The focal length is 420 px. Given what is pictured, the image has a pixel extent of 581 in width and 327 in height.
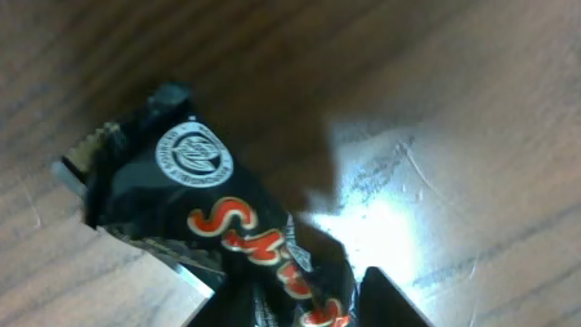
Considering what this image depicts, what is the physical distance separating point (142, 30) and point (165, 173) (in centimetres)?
3.3

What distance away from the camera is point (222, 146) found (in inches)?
3.42

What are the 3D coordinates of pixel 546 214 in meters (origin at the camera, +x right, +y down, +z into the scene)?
(0.074, 0.015, 0.118)

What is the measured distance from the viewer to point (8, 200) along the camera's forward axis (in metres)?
0.10

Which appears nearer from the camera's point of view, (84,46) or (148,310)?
(84,46)

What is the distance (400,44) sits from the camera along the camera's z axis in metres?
0.10

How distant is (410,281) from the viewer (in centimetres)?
12.4

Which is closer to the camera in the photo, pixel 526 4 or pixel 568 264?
pixel 526 4

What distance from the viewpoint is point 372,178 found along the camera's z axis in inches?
4.31

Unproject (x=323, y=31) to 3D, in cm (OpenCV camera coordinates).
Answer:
(0.8, -3.0, 9.4)

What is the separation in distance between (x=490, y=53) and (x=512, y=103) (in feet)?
0.05

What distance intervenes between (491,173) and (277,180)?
0.06 metres

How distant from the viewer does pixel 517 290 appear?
12.8cm

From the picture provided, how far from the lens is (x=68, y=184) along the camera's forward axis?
10.4 cm

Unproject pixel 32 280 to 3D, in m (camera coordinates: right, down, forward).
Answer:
(-0.068, 0.031, 0.114)

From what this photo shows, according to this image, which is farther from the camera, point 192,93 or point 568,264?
point 568,264

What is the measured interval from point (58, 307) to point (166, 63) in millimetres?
75

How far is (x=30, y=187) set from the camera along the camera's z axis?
10.4cm

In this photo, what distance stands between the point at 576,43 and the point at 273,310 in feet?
0.32

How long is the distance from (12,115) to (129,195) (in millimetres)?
39

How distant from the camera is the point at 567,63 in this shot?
3.97 inches
